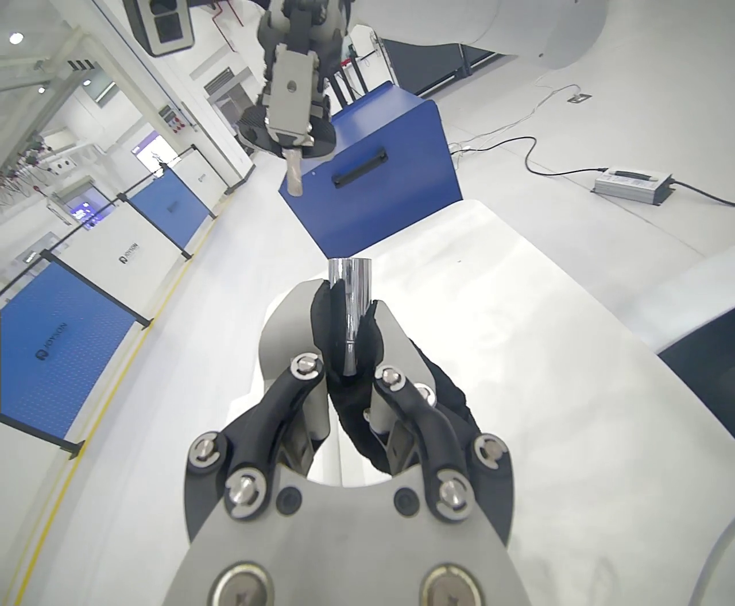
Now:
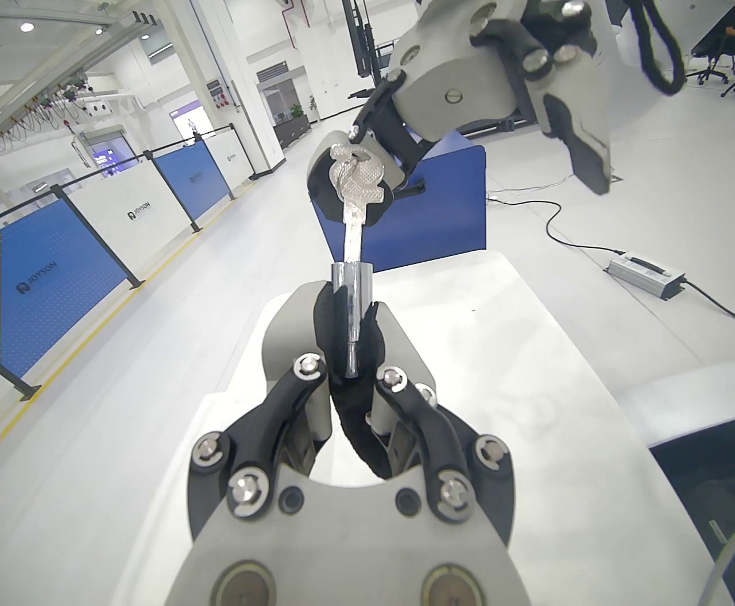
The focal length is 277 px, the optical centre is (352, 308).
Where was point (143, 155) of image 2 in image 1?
[118, 198]
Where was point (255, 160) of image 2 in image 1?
[226, 174]
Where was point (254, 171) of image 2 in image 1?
[227, 185]
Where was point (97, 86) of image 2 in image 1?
[55, 144]
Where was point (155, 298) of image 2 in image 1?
[167, 332]
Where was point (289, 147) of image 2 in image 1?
[255, 152]
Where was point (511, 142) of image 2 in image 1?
[471, 87]
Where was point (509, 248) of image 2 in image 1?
[490, 193]
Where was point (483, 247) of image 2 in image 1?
[460, 198]
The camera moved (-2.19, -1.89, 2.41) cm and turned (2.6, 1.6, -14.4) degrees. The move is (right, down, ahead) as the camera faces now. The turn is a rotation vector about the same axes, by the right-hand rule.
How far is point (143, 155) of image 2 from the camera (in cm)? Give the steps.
Same point in image 1: (118, 198)
Lens distortion: too large to triangulate
Estimated depth ≈ 332.5 cm
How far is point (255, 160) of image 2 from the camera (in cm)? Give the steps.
Same point in image 1: (226, 174)
Lens distortion: small
Corrected for the turn = (226, 174) rotated by (-2.6, -1.6, 14.4) degrees = (255, 160)
Shift in x = 255 - 255 = 0 px, too small to triangulate
Estimated depth ≈ 546.9 cm
